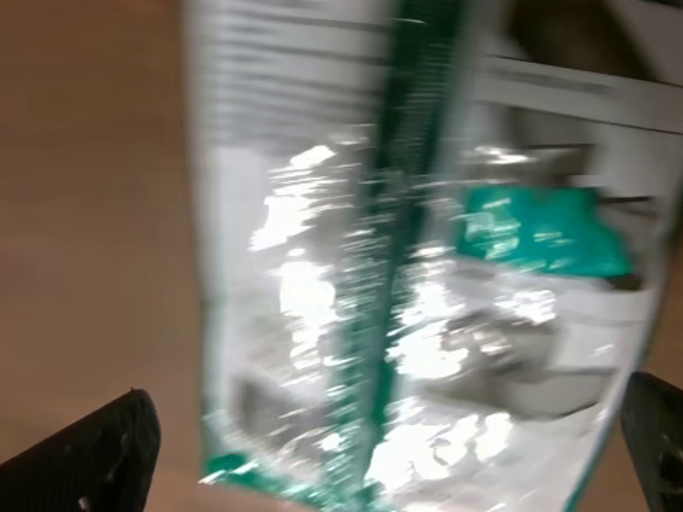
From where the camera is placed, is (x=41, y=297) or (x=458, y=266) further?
(x=41, y=297)

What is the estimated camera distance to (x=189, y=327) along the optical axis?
0.182 m

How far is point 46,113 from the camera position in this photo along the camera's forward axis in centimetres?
16.5

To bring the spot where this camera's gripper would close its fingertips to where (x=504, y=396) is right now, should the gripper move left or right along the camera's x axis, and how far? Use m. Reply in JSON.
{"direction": "right", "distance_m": 0.039}

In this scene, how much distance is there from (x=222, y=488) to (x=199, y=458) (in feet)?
0.061

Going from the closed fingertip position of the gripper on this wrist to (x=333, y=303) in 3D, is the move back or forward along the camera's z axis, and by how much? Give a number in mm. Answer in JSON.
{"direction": "forward", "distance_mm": 40}

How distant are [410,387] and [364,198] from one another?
59 mm

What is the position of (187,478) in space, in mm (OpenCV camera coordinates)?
(-72, 104, 221)

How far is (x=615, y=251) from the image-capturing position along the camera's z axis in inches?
4.13

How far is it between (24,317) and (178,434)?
0.085 metres

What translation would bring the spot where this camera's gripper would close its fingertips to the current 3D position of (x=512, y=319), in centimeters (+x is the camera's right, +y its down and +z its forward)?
(3.8, -1.8, 2.3)

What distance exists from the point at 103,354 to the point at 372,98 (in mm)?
166

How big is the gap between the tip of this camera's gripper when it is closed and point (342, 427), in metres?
0.064

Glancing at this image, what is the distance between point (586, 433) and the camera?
130 millimetres

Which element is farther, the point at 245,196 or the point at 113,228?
the point at 113,228

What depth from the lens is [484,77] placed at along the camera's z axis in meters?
0.098

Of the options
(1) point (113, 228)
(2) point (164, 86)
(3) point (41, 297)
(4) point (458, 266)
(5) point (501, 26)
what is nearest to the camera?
(5) point (501, 26)

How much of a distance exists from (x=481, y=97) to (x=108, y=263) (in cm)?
15.0

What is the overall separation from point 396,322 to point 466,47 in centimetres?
7.2

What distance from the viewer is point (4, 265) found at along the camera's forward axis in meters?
0.203

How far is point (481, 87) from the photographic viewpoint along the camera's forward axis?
9.9 cm

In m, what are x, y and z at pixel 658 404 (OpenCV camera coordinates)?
(0.058, 0.027, 0.079)

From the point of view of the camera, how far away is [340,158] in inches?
4.66

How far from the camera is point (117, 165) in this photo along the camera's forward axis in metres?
0.164

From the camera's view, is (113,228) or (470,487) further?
(113,228)

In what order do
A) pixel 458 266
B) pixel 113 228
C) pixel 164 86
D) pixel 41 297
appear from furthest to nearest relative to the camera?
1. pixel 41 297
2. pixel 113 228
3. pixel 164 86
4. pixel 458 266

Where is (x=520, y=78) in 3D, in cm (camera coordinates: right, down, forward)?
(3.8, -3.8, 9.6)
